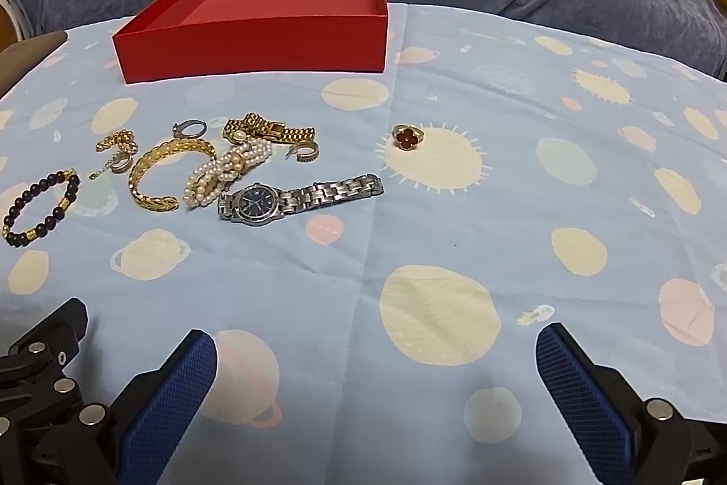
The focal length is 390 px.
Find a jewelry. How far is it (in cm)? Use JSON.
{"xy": [207, 181], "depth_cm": 20.2}
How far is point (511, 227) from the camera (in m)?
0.203
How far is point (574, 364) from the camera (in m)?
0.086
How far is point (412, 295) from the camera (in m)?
0.174
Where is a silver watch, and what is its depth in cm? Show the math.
Pixel: (261, 204)
Edge pixels: (218, 214), (373, 174)
Size in pixels = √((373 − 218)² + (214 − 174)²) = 160 px
Actual size ≈ 8.8 cm
Distance = focal length × actual size ÷ size in pixels = 390 × 8.8 ÷ 160 = 21.5 cm
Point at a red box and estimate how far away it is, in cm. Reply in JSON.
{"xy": [278, 2], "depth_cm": 42.6}
